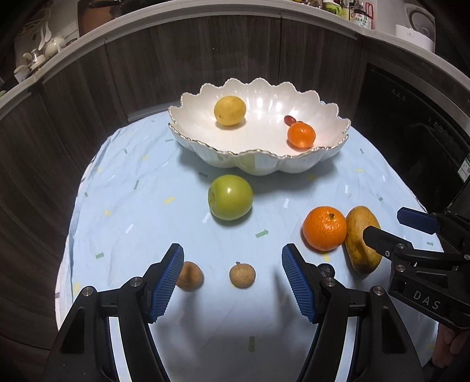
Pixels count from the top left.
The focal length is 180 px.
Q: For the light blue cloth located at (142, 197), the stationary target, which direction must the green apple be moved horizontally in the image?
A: left
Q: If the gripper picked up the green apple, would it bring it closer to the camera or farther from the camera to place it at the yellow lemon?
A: farther
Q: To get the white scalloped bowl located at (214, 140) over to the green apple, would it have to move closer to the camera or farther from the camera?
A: closer
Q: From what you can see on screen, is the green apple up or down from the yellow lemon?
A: down
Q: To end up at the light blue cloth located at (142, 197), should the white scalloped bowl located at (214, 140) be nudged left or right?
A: left
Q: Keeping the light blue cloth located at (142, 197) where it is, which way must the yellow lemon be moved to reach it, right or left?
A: left
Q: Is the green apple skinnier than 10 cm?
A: yes
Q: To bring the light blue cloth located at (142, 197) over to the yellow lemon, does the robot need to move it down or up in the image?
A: up
